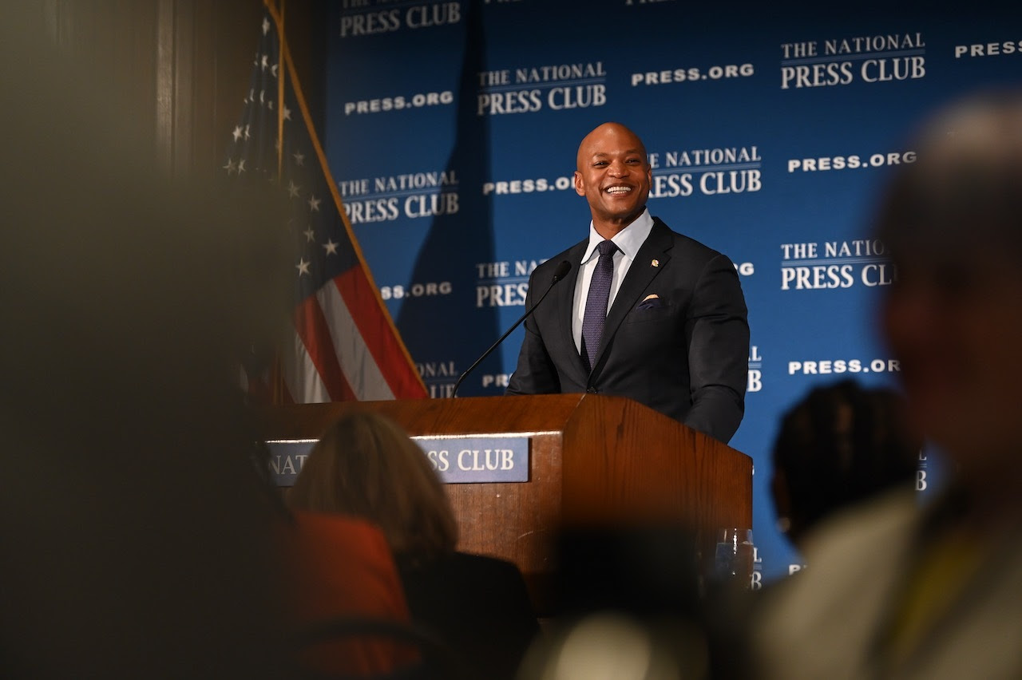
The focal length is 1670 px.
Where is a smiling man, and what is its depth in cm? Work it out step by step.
Location: (638, 303)
Edges: (580, 144), (723, 441)
Size in the image = √((723 − 580)² + (441 − 144)²) = 330 px
True size ≈ 77.1 cm
Distance = focal length × true size ÷ size in the image = 1670 × 77.1 ÷ 330 = 390.2 cm
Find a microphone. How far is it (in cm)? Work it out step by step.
Location: (556, 278)
Edges: (451, 396), (570, 262)
Size in the image = √((570 − 451)² + (396 − 262)²) = 179 px
True size ≈ 34.1 cm
Distance = focal length × true size ÷ size in the image = 1670 × 34.1 ÷ 179 = 318.1 cm
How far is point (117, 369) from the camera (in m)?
1.212
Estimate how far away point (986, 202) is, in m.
1.188
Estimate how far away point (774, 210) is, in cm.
576.7
